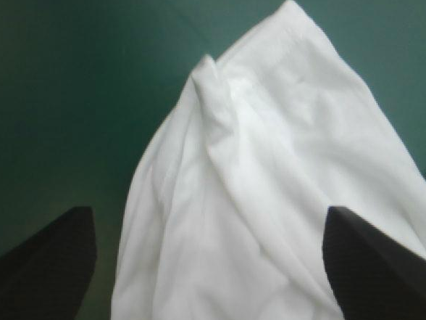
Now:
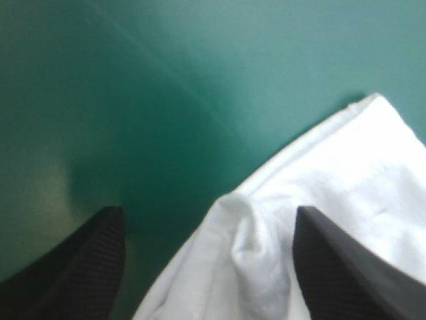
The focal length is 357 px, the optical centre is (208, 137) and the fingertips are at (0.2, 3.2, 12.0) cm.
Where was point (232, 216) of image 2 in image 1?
[198, 82]
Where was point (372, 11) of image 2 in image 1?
out of view
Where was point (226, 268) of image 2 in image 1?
[196, 112]
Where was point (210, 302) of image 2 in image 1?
[187, 133]
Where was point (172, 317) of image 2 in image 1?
[165, 153]
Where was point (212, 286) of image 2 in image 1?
[188, 124]
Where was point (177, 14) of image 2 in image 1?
out of view
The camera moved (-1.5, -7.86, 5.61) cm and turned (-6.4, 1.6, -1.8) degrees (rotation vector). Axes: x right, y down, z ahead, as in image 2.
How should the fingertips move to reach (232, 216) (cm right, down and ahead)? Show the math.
In image 1: (198, 82)
Lens distortion: small
With the camera's turn undone = (198, 82) rotated by (6.4, -1.6, 1.8) degrees = (190, 40)
Parallax in y = 40 - 216 = -176 px
Pixels from centre = 40 - 137 = -97 px
Depth = (focal length · move down - pixels from centre · move ahead) / parallax = (357 · (-7.86) - (-97) · 5.61) / (-176) = (-2806.02 - (-544.17)) / (-176) = -2261.85 / (-176) = 12.9 cm
Right of the camera = (x - centre x) · depth / focal length = (232 - 208) · 12.9 / 357 = 0.9 cm
Down from the camera = (y - centre y) · depth / focal length = (216 - 137) · 12.9 / 357 = 2.9 cm
Offset = (right, down, depth) - fingertips = (0.9, 2.9, 12.9) - (0.2, 3.2, 12.0) = (0.7, -0.3, 0.9) cm
Is that point where the fingertips would close? maybe
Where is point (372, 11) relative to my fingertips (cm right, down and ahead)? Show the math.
In image 1: out of view, so can't triangulate
Depth ≈ 12.7 cm
Right of the camera = (x - centre x) · depth / focal length = (372 - 208) · 12.7 / 357 = 5.8 cm
Down from the camera = (y - centre y) · depth / focal length = (11 - 137) · 12.7 / 357 = -4.5 cm
Offset = (right, down, depth) - fingertips = (5.8, -4.5, 12.7) - (0.2, 3.2, 12.0) = (5.6, -7.7, 0.7) cm
Is that point where the fingertips would close? no
